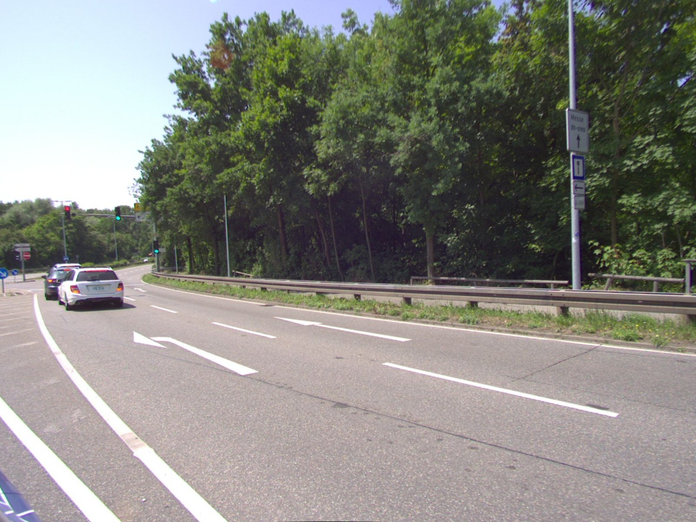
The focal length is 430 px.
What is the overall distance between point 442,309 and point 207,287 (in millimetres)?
15193

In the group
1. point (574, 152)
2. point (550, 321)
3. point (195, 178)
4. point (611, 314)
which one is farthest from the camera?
point (195, 178)

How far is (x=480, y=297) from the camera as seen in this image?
974cm

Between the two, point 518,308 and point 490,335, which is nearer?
point 490,335

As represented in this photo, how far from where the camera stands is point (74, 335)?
924cm

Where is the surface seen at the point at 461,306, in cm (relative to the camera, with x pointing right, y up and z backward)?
(311, -120, -1202)

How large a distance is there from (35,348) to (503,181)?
49.2ft

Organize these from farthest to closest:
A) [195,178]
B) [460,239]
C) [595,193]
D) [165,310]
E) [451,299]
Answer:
[195,178] → [460,239] → [165,310] → [595,193] → [451,299]

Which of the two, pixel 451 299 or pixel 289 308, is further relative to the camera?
pixel 289 308

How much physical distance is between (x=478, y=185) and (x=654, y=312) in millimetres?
8908

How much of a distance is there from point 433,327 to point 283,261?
48.3 ft

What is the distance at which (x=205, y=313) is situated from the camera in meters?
13.2

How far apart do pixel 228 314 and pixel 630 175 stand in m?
12.9

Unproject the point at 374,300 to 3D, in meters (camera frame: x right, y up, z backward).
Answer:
(0.77, -1.14, -12.77)

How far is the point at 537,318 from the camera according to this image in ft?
28.8

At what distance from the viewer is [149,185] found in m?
30.2

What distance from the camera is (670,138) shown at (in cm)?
1135

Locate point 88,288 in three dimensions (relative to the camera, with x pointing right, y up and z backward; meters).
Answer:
(-8.53, -0.86, -13.98)

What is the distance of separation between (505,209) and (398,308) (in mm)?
7003

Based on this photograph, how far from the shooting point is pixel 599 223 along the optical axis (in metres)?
12.2

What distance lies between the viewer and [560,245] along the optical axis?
1283 centimetres

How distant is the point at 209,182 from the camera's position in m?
22.6

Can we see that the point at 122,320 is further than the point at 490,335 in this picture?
Yes
